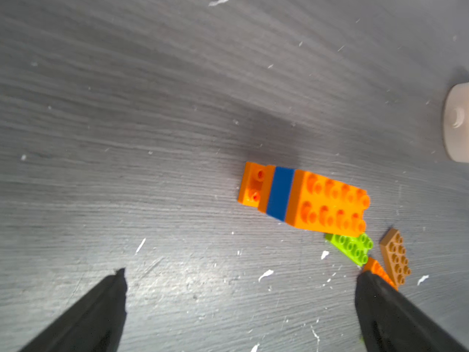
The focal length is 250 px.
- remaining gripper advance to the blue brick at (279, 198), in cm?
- 6.8 centimetres
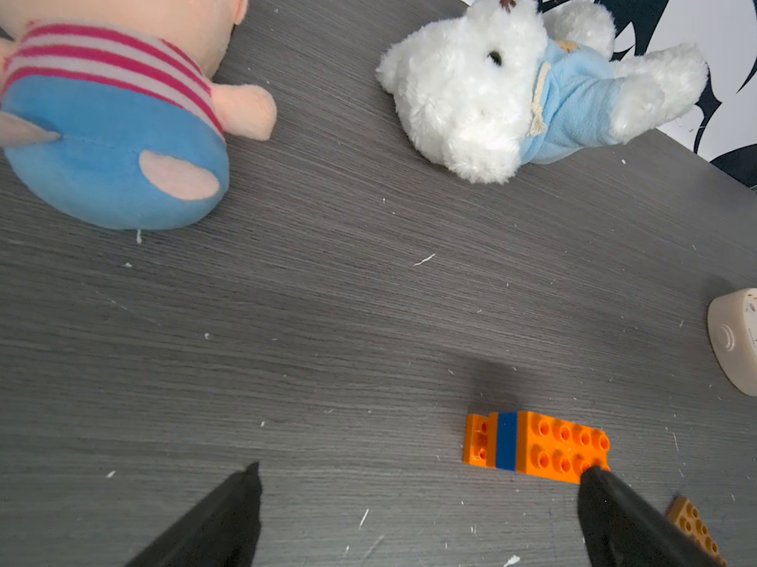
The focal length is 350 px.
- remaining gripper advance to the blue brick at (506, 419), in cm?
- 9.6 centimetres
